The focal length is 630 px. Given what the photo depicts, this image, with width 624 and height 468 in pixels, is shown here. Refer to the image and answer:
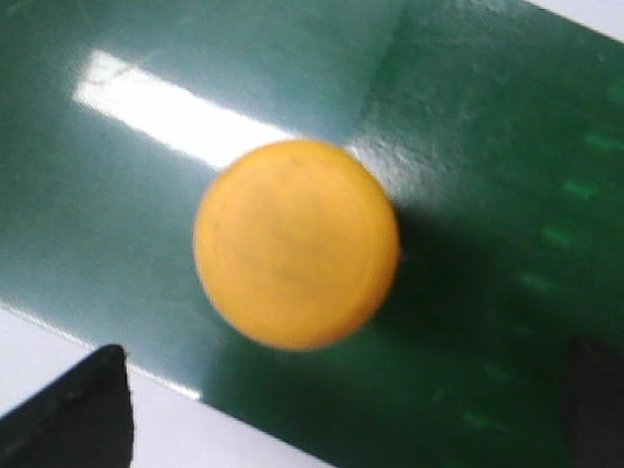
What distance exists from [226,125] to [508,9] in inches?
3.54

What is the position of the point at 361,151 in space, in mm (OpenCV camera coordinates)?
(15, -25, 187)

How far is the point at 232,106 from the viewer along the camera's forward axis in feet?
0.623

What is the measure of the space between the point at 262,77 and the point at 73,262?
8.0 cm

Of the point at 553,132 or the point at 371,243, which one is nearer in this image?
the point at 371,243

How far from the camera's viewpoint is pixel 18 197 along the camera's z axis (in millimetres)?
197

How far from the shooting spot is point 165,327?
0.634 feet

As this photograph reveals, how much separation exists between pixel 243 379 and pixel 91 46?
110mm

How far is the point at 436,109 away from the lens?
0.184 meters

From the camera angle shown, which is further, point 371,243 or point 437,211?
point 437,211

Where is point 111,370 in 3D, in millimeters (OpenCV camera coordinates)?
(-32, 22, 105)

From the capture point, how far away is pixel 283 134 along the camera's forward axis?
18.9 cm

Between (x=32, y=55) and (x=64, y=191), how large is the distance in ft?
0.138

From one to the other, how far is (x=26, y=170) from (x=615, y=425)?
0.569 feet

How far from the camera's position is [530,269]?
0.600ft

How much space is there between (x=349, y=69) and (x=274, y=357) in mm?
89

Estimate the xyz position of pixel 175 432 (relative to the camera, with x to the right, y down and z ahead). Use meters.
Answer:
(-0.055, 0.081, 0.265)

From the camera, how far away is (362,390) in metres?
0.188

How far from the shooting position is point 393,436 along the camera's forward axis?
18.7cm

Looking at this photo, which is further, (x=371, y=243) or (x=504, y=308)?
(x=504, y=308)

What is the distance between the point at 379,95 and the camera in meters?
0.186
